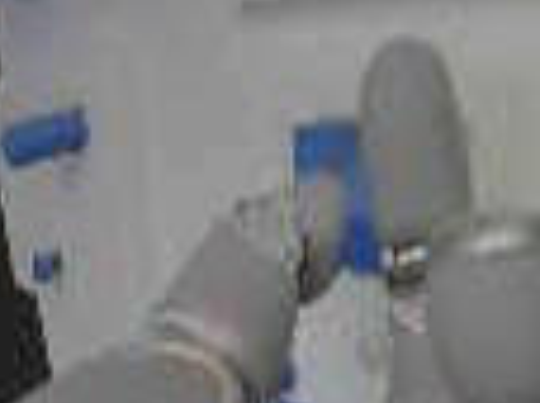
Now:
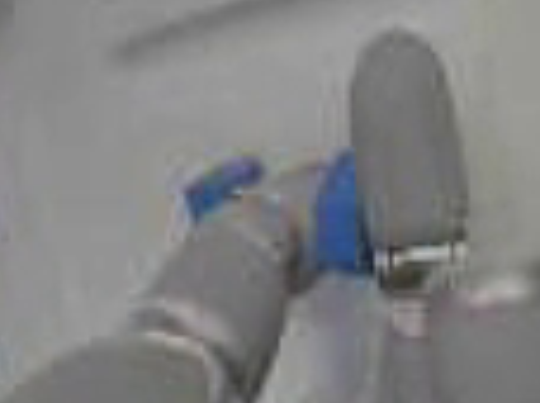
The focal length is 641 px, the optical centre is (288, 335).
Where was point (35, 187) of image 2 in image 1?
[144, 114]
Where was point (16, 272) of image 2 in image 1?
[110, 188]
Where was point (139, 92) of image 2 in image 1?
[258, 46]
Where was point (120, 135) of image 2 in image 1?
[234, 80]
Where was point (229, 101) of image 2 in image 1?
[338, 68]
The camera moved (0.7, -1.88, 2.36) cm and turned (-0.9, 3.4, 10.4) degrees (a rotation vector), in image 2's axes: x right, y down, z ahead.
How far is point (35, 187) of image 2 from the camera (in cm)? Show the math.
In image 1: (144, 114)
Lens distortion: too large to triangulate
Depth by eye ≈ 21.7 cm
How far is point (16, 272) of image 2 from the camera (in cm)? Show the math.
In image 1: (110, 188)
Lens distortion: too large to triangulate
Depth by eye ≈ 23.9 cm
